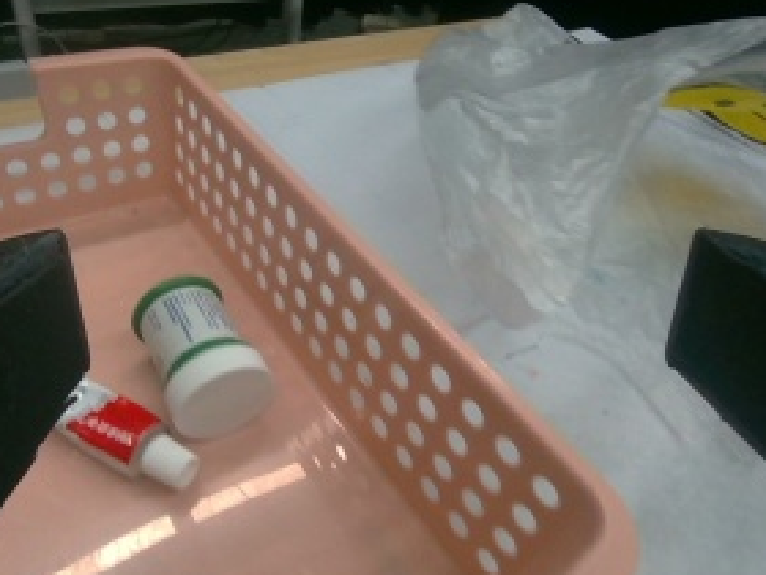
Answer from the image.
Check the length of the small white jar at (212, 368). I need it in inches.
I make the small white jar at (212, 368) about 2.5 inches.
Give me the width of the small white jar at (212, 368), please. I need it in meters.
Around 0.033 meters across.
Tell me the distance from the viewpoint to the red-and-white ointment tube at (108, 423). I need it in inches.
It's 8.4 inches away.
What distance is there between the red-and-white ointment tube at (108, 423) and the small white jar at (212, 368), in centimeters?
Around 4.4 centimeters, point to point.
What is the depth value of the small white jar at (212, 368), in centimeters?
21.1 centimeters.
